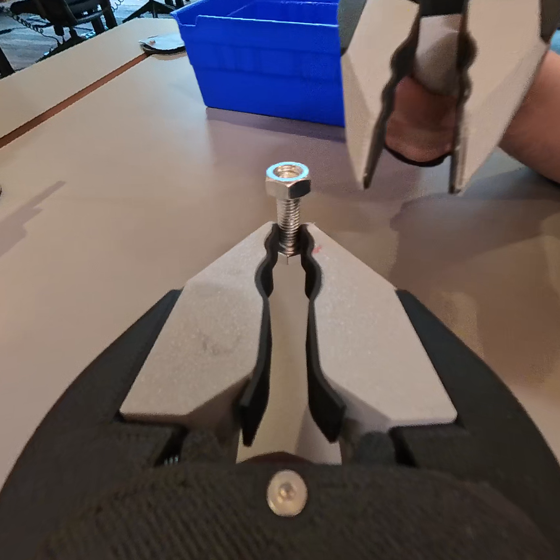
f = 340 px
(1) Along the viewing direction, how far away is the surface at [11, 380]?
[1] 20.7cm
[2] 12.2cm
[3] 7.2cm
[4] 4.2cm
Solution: [1] 20.7cm
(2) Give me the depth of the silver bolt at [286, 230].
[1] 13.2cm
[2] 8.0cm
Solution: [1] 13.2cm
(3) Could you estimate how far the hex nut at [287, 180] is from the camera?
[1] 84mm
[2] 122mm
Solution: [2] 122mm
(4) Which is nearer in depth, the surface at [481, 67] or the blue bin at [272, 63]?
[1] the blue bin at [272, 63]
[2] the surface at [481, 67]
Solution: [2] the surface at [481, 67]
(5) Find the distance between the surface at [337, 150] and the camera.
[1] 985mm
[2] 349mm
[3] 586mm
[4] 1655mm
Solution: [2] 349mm
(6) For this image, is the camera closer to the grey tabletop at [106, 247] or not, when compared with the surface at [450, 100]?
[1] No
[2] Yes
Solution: [1] No
